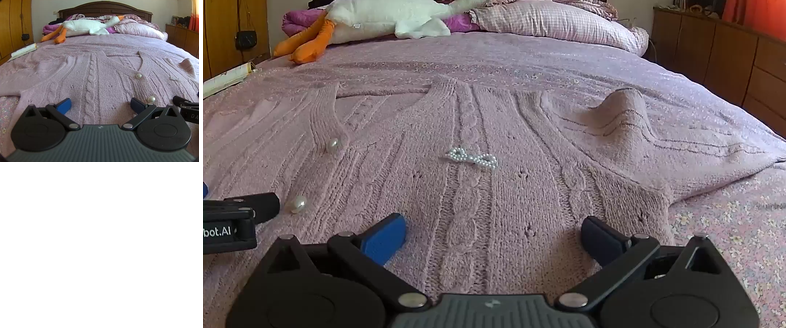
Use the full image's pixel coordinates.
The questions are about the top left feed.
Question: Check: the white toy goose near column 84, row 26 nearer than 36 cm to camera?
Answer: No

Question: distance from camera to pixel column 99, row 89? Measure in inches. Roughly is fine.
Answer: The camera sees pixel column 99, row 89 at a depth of 7 in.

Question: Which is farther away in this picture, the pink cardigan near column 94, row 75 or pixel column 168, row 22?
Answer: Of the pink cardigan near column 94, row 75 and pixel column 168, row 22, the one sitting further away is pixel column 168, row 22.

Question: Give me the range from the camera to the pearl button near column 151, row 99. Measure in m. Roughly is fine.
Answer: The pearl button near column 151, row 99 appears at a camera distance of 0.14 m.

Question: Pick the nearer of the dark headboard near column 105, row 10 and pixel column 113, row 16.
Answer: Looking at the dark headboard near column 105, row 10 and pixel column 113, row 16, the camera sits closer to pixel column 113, row 16.

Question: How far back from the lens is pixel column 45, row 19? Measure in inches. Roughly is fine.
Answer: From the lens, pixel column 45, row 19 is about 65 in away.

